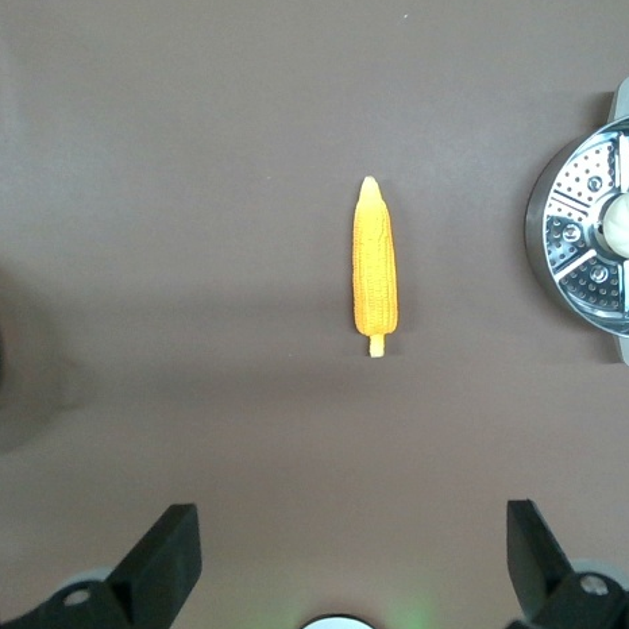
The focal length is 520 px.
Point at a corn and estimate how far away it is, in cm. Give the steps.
Location: (375, 284)
Endpoints: (369, 177), (378, 356)
Apparent span = √((378 − 369)² + (356 − 177)²) = 179 px
Physical span ≈ 20.8 cm
Depth = focal length × physical span / apparent span = 520 × 20.8 / 179 = 60.4 cm
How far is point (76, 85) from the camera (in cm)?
59.2
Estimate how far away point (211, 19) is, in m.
0.575
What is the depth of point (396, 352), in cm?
64.2
